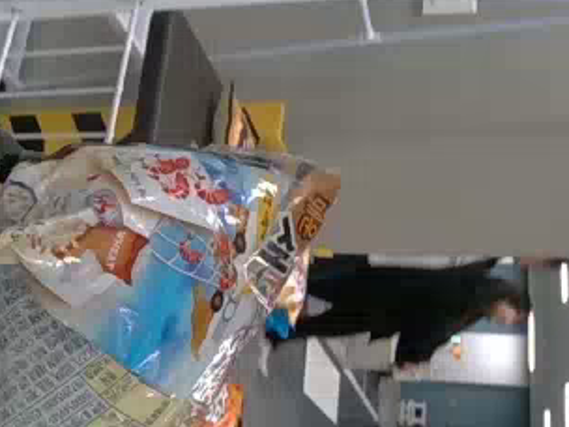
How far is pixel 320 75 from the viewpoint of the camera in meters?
1.716

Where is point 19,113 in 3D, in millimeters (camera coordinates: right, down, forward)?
(-678, -257, 1854)

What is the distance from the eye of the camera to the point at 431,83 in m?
1.654

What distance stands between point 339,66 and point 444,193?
0.442 metres

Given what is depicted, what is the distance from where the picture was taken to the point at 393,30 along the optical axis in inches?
66.27

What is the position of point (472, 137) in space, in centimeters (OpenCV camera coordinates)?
(41.1, -16.5, 166.6)

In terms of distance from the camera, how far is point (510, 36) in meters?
1.627

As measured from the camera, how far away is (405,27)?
168.1 cm

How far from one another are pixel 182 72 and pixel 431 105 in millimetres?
634

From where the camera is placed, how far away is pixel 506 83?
1.616m

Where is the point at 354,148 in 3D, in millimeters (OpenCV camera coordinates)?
(163, -151, 1770)

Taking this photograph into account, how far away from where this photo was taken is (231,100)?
139.7 cm

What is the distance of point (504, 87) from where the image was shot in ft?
5.302

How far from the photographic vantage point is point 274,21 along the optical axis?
5.732 ft

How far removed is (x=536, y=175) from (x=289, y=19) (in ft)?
2.230
